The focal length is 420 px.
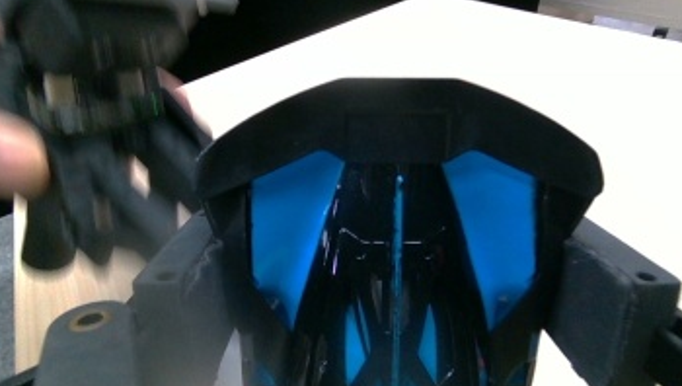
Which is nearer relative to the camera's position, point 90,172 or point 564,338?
point 564,338

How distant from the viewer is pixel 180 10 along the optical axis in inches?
5.77

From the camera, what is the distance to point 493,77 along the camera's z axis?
1.376 ft

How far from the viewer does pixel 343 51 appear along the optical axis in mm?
527

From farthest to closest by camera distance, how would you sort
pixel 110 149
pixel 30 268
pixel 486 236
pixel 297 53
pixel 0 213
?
pixel 0 213 → pixel 297 53 → pixel 30 268 → pixel 110 149 → pixel 486 236

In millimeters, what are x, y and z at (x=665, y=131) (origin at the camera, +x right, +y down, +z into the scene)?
(242, -46, 313)

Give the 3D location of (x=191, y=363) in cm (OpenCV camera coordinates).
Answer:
(-2.6, 3.0, 7.2)

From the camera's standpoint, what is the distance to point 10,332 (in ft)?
3.77

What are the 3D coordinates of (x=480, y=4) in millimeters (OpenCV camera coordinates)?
(190, -257, 581)

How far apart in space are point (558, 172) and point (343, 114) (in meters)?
0.04

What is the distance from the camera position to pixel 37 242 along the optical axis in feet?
0.63

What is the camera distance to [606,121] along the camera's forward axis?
0.33 meters

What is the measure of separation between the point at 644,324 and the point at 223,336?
0.244 feet

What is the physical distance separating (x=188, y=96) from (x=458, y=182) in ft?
1.57

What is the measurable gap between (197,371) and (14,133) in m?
0.10

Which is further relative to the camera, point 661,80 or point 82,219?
point 661,80

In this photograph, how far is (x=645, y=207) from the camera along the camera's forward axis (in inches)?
10.24

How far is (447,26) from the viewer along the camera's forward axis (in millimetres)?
538

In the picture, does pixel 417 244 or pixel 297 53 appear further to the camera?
pixel 297 53

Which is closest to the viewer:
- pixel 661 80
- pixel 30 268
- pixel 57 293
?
pixel 30 268

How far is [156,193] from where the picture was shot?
0.17 m

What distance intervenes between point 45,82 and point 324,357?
0.419 feet

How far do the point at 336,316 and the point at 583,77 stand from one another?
15.92 inches
